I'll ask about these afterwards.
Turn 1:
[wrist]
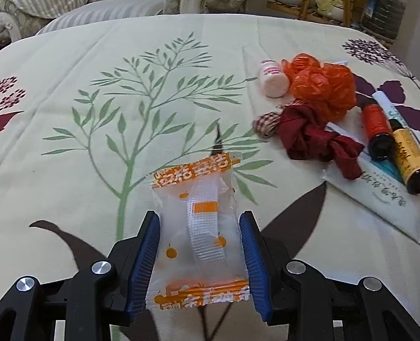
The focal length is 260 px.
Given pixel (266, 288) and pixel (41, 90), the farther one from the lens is pixel (41, 90).
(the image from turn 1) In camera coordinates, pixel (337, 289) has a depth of 0.071 m.
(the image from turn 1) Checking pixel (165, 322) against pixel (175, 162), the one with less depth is pixel (165, 322).
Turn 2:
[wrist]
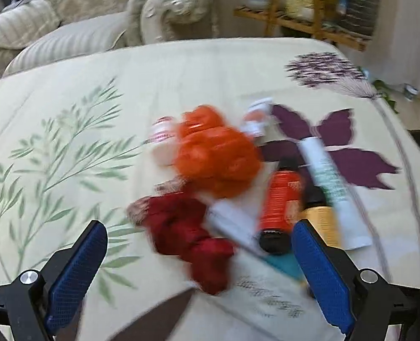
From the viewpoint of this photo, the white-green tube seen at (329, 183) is 0.170 m away.
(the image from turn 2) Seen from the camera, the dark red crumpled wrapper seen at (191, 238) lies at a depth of 0.135 m.
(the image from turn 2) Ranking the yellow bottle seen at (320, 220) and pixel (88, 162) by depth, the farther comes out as pixel (88, 162).
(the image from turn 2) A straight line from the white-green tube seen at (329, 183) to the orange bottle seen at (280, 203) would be 0.053 m long.
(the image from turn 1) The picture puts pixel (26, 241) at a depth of 0.129 m.
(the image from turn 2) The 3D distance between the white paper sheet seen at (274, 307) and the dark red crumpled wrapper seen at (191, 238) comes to 0.060 m.
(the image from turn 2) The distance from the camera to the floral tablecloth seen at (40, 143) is 0.233 m.
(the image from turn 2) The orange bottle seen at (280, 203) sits 0.143 m from the camera.
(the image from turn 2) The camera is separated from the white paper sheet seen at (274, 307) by 0.123 m.
